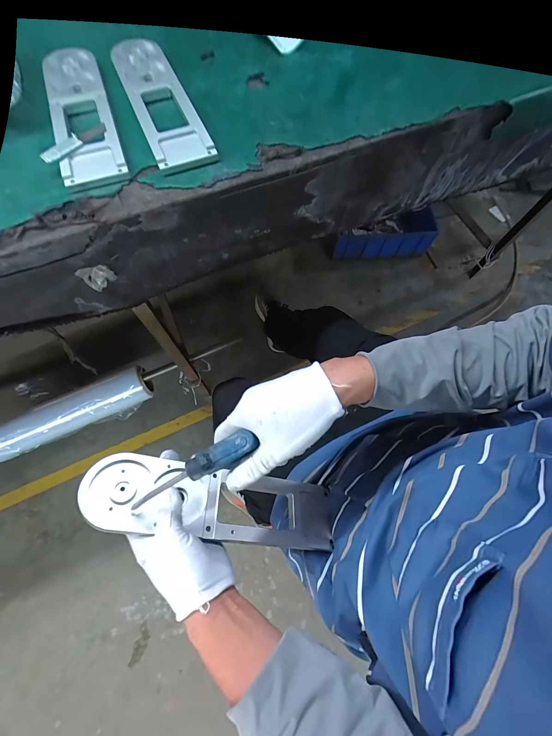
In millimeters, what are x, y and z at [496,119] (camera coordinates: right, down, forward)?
(340, -383, 465)

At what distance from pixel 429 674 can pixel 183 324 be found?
1075 mm

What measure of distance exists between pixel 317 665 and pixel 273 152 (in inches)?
22.49

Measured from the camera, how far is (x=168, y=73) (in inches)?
17.10

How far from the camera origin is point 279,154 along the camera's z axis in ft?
1.326

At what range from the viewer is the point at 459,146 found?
0.486m

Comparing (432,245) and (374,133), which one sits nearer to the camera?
(374,133)

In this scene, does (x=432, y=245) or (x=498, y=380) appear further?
(x=432, y=245)

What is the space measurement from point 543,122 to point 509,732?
2.497 ft

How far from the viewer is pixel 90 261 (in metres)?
0.401

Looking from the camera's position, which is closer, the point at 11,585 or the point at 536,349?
the point at 536,349

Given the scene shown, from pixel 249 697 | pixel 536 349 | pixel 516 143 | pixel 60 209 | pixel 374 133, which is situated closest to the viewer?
pixel 249 697

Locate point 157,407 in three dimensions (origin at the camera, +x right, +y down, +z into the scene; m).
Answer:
(-0.391, 0.130, 0.997)

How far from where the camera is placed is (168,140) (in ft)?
1.285

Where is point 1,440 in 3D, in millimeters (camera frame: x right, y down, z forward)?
(-687, 181, 755)

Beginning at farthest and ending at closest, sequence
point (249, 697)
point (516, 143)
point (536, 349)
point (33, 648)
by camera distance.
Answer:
point (33, 648)
point (516, 143)
point (536, 349)
point (249, 697)

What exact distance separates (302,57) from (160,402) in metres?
0.898

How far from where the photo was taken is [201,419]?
1.027m

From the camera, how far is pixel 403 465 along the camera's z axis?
349mm

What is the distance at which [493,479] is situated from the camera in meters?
0.260

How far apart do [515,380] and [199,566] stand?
356 millimetres

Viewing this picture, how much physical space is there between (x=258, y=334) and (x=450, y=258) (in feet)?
2.597

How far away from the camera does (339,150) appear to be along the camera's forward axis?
0.417 m
